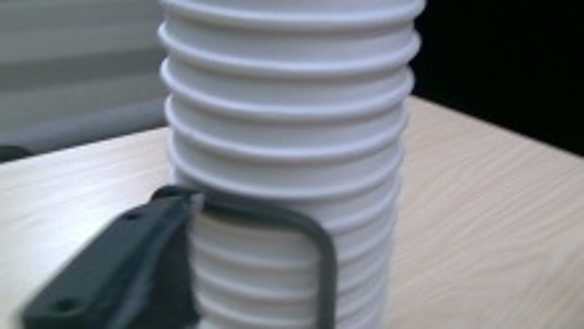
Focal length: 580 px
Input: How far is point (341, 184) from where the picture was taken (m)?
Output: About 0.185 meters
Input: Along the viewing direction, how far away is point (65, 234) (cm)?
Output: About 39.8 centimeters
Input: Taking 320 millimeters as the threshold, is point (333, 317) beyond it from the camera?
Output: Nope
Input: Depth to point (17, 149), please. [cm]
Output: About 105.1 centimeters
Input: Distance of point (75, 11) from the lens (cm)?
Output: About 159.4 centimeters
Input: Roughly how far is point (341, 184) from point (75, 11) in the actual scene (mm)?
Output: About 1580 millimeters
